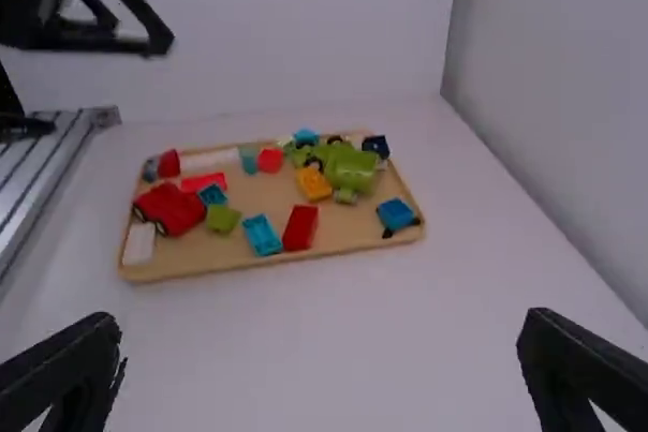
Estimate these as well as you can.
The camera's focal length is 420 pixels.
how far is the wooden tray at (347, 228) off the gripper centerline, left or right, in centimeters? Roughly is fine.
=> Right: 3 centimeters.
Looking at this photo, what's the depth of the wooden tray, in centimeters? Roughly is fine.
=> 54 centimeters.
